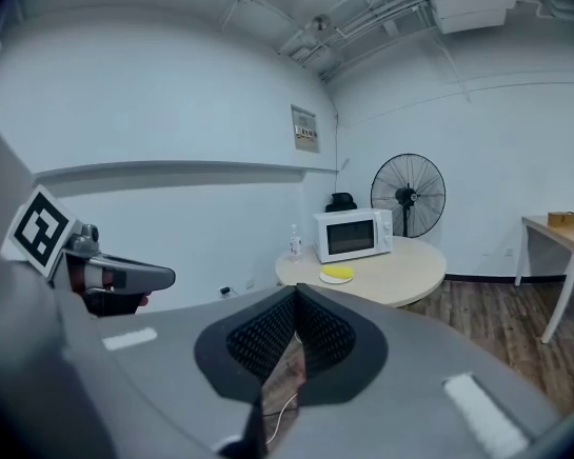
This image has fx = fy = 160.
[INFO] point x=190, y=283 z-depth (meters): 1.17
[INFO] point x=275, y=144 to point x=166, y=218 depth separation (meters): 0.38
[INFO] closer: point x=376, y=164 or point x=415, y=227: point x=415, y=227
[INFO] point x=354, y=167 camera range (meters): 1.98
